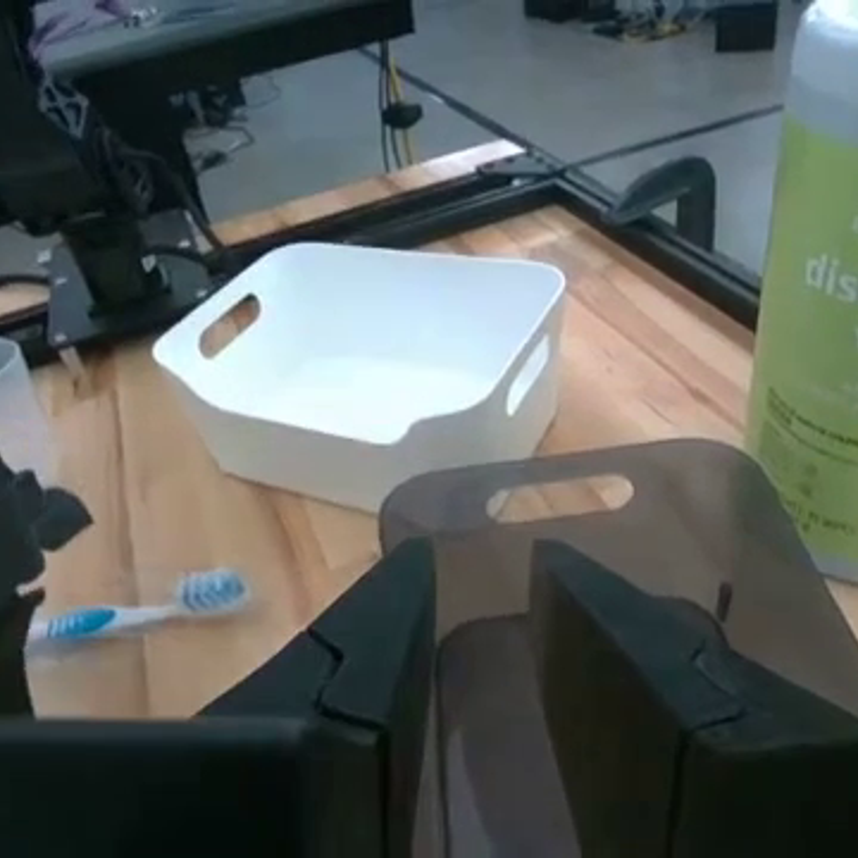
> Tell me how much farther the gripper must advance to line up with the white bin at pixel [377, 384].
Still 37.1 centimetres.
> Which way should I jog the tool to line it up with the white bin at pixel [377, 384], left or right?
Left.
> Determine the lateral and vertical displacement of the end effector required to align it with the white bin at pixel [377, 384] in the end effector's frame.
It's 4.0 centimetres to the left and 8.7 centimetres down in the gripper's frame.
